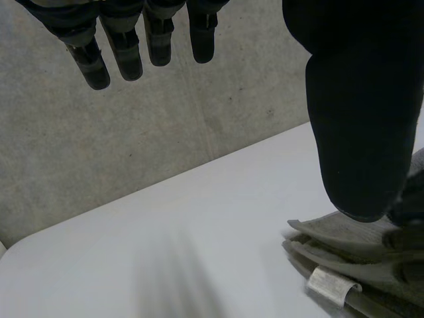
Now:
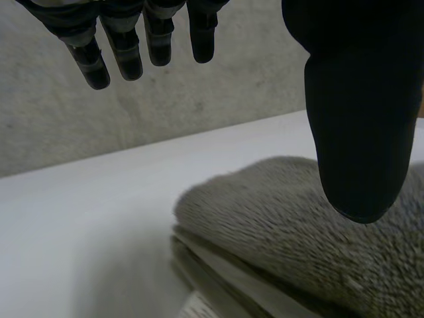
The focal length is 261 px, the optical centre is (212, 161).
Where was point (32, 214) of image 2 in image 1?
[168, 224]
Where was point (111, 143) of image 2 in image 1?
[202, 156]
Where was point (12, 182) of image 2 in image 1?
[139, 198]
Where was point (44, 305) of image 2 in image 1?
[207, 291]
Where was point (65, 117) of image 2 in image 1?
[167, 141]
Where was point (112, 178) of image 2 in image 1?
[214, 189]
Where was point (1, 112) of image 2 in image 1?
[124, 146]
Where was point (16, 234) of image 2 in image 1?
[165, 241]
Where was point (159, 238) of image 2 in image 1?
[269, 240]
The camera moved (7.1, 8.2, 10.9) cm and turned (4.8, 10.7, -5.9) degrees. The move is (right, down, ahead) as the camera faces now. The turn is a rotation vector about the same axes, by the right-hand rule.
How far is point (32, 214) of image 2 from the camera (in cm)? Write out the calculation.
In image 1: (168, 224)
Lens distortion: small
Without the rotation = (168, 224) rotated by (-4.8, -10.7, 5.9) degrees = (106, 244)
Shift in x = 106 - 32 = 74 px
Pixels from centre = 106 - 212 = -106 px
Depth = (focal length * move right - pixels from centre * move ahead) / shift = (261 * 7.1 - (-106) * 10.9) / 74 = (1853.1 - (-1155.4)) / 74 = 3008.5 / 74 = 40.7 cm
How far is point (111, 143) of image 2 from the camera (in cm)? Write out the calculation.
In image 1: (202, 156)
Lens distortion: small
Without the rotation = (202, 156) rotated by (-4.8, -10.7, 5.9) degrees = (152, 174)
Shift in x = 152 - 111 = 41 px
Pixels from centre = 152 - 212 = -60 px
Depth = (focal length * move right - pixels from centre * move ahead) / shift = (261 * 7.1 - (-60) * 10.9) / 41 = (1853.1 - (-654)) / 41 = 2507.1 / 41 = 61.1 cm
